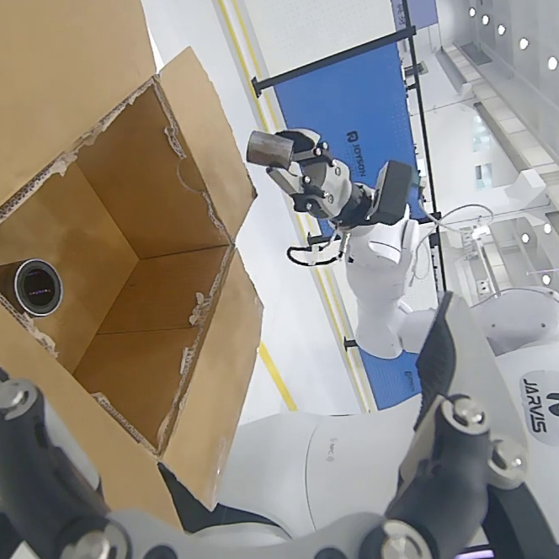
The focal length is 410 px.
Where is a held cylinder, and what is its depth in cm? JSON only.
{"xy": [270, 146], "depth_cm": 46.5}
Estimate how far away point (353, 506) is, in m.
0.526
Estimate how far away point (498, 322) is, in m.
0.605
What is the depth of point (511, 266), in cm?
567.3
